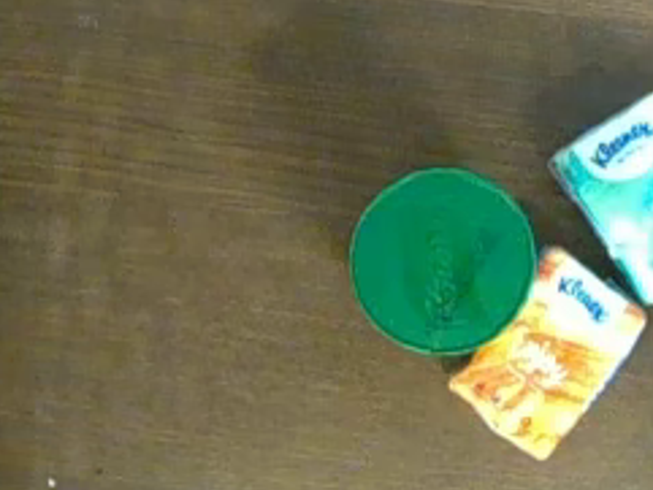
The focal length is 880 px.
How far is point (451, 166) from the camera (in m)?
0.394
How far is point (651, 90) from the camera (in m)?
0.392
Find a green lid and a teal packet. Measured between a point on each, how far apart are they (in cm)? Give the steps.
Green lid: pixel (445, 253), depth ≈ 31.0 cm
Teal packet: pixel (632, 171), depth ≈ 36.1 cm
Gap across the image ≈ 8.7 cm
Depth gap = 36.1 − 31.0 = 5.1 cm
Distance = √(gap across the image² + depth gap²) = √(8.7² + 5.1²) = 10.1 cm
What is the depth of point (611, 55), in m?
0.393
